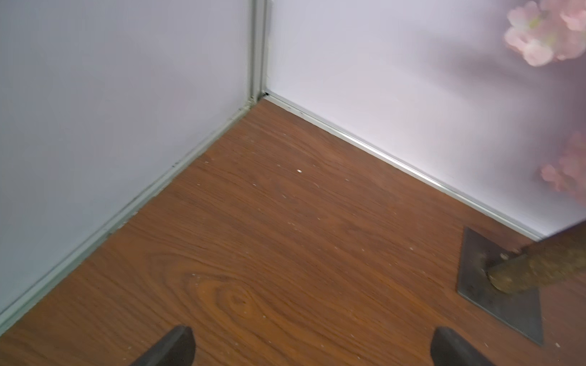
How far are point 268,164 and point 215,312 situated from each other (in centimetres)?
24.2

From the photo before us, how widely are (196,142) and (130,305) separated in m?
0.277

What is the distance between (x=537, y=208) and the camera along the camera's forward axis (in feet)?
1.506

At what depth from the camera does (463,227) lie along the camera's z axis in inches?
17.10

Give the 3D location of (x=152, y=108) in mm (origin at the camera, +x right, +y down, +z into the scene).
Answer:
(-199, -98, 367)

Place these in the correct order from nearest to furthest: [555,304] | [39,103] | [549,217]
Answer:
[39,103] → [555,304] → [549,217]

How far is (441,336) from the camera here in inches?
3.13

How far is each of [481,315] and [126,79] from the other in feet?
1.900

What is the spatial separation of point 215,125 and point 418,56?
39.7cm

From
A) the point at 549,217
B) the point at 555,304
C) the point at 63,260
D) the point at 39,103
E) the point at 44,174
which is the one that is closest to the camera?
the point at 39,103

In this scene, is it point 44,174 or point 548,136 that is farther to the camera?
point 548,136

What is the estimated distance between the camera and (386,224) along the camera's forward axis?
1.354 ft

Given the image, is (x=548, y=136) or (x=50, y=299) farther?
(x=548, y=136)

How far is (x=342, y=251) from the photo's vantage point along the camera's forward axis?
0.369 m

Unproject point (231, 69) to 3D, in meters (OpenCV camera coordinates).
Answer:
(-0.115, -0.201, 0.479)

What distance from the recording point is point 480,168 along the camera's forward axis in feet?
1.536

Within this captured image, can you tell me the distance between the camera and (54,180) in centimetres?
29.3

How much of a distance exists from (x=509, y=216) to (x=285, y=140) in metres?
0.492

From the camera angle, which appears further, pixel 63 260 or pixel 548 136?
pixel 548 136

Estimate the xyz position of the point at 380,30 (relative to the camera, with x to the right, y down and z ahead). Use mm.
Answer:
(151, -242, 410)

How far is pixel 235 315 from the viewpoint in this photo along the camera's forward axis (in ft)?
0.987

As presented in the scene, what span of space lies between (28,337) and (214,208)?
224mm

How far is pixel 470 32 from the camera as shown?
13.92 inches
